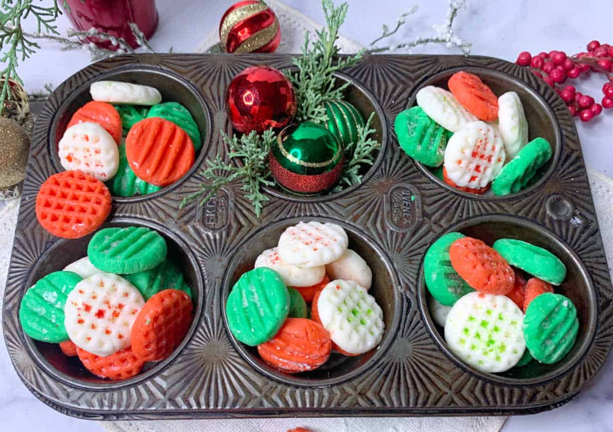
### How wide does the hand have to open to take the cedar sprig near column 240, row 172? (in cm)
3.8

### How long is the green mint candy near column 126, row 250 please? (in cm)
3.5

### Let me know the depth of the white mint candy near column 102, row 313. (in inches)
14.1

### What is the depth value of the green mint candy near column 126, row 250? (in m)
0.368

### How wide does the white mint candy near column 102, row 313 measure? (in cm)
3.5

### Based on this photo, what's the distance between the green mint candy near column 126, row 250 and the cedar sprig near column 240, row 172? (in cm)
6.4

